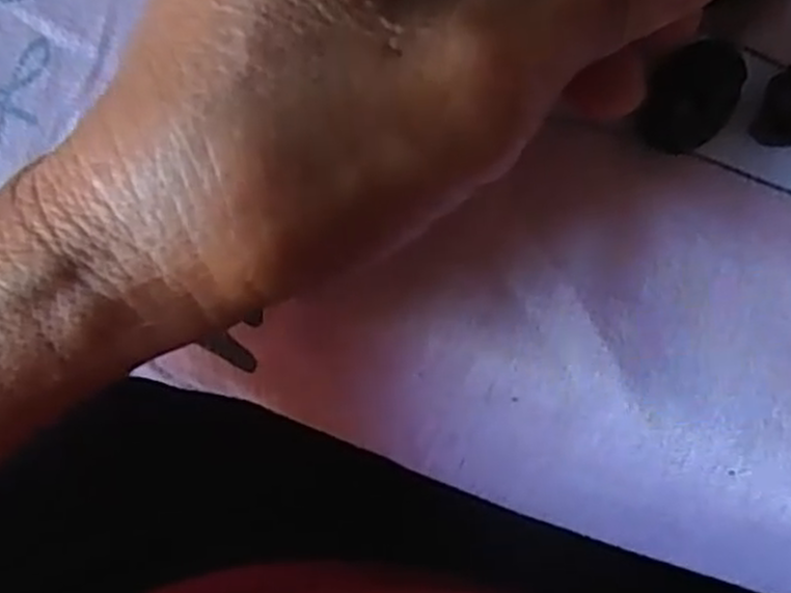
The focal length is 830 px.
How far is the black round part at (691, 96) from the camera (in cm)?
17.2
